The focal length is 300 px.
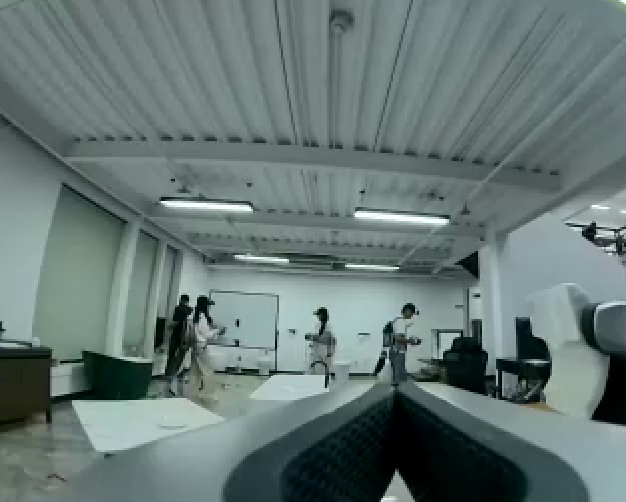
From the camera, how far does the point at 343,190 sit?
153.05 inches

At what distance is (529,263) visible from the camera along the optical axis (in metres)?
4.08

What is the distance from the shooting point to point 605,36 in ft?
3.39

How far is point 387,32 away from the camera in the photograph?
1555 mm

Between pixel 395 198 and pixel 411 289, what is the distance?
204.6 cm

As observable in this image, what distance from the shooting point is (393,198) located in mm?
3967

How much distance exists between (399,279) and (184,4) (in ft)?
16.12

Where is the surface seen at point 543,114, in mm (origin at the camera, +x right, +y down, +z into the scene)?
(1848, -1156, 1866)

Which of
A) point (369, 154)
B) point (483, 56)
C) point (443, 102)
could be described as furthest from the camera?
point (369, 154)

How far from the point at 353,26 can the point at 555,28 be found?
4.112ft

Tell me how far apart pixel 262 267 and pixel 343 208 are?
1.98 metres

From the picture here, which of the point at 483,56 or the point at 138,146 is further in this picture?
the point at 138,146

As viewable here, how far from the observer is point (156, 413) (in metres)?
1.60

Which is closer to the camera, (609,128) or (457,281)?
(609,128)

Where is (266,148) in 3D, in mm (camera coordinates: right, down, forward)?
(-485, -1005, 2948)

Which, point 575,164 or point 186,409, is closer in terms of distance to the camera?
point 186,409

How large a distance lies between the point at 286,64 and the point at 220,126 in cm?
109.5

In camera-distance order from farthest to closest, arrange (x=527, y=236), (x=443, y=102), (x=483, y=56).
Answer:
(x=527, y=236), (x=443, y=102), (x=483, y=56)

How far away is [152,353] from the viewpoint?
5.57m

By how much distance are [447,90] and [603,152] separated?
1.79 meters

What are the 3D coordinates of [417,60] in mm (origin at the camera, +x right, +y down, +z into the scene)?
(644, -1288, 1713)

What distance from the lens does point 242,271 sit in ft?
18.33

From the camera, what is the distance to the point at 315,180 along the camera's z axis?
12.058 feet
